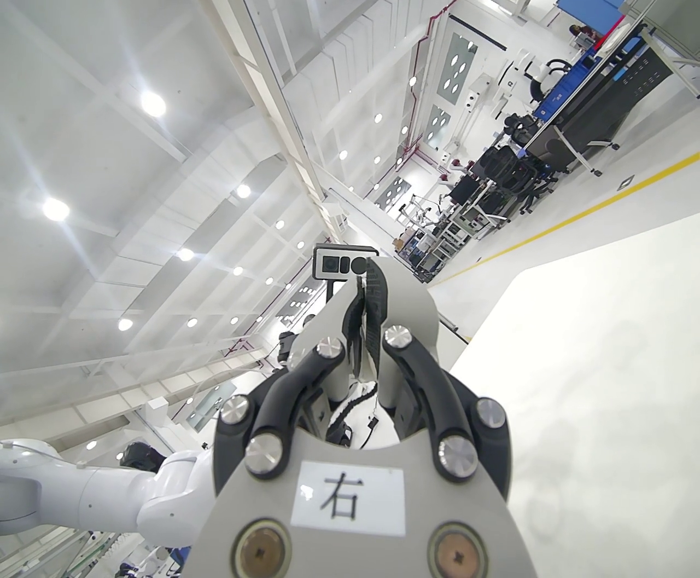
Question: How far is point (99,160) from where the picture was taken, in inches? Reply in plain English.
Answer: The distance between the lens and point (99,160) is 92.3 in.

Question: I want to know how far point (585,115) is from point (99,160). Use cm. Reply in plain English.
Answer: Point (99,160) lies at a distance from point (585,115) of about 470.7 cm.

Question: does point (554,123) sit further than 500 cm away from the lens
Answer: No

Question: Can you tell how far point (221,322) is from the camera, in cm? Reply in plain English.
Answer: The depth of point (221,322) is 576.9 cm.

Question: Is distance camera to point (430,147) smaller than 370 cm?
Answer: No

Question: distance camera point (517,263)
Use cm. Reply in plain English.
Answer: From the viewpoint of this photo, point (517,263) is 284.8 cm away.

